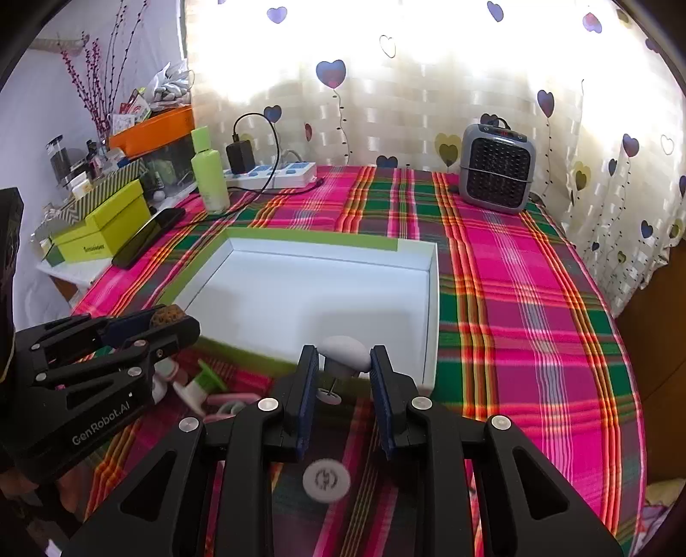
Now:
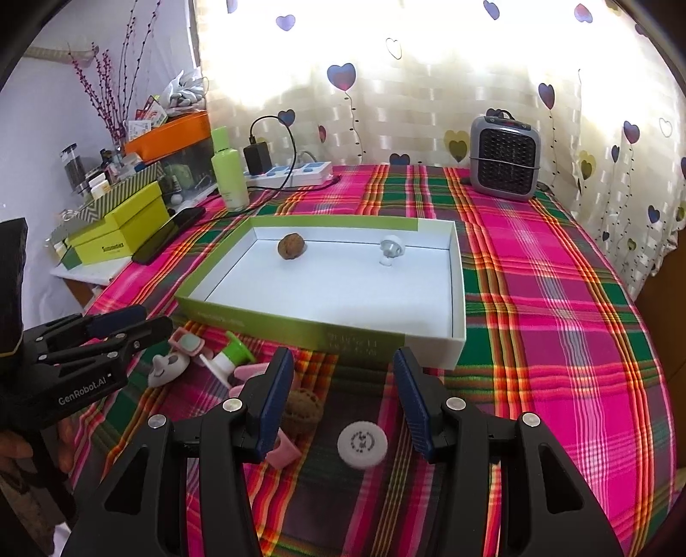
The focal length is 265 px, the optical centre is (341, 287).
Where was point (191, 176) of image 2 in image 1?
[174, 172]
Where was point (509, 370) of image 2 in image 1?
[479, 408]
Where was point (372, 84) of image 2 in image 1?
[363, 84]
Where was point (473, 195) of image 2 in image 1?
[460, 206]
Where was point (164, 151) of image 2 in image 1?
[147, 147]
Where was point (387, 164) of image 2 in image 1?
[374, 166]
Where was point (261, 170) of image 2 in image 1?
[243, 169]
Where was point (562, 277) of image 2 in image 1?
[546, 303]
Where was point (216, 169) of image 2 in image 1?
[196, 170]
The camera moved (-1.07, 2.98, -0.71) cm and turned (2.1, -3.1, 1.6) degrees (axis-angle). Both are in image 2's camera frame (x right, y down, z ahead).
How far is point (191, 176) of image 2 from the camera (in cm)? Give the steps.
Same point in image 1: (174, 172)
Lens distortion: too large to triangulate
Estimated depth: about 54.9 cm
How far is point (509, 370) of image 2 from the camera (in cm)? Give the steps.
Same point in image 1: (479, 408)
Lens distortion: too large to triangulate
Estimated depth: about 15.3 cm
